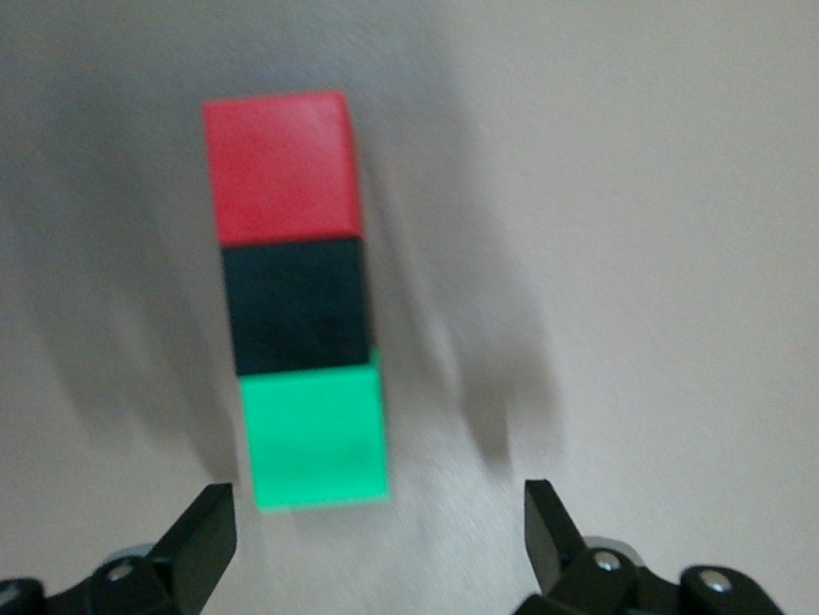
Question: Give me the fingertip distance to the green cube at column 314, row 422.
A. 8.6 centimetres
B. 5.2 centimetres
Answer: B. 5.2 centimetres

